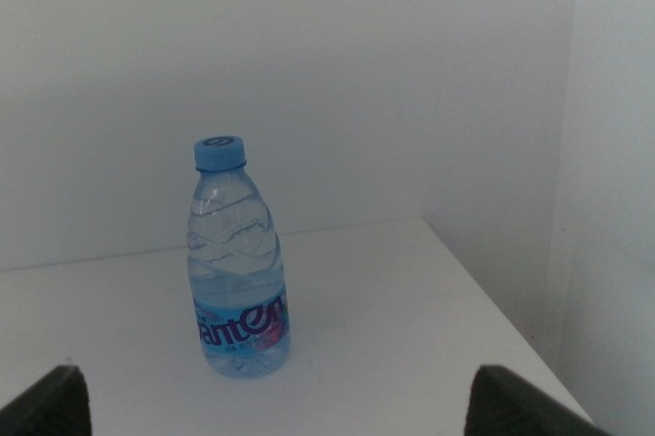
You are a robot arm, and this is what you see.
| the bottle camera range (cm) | 39.4 |
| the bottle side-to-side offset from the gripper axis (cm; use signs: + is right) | -1.4 |
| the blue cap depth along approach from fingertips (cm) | 27.2 |
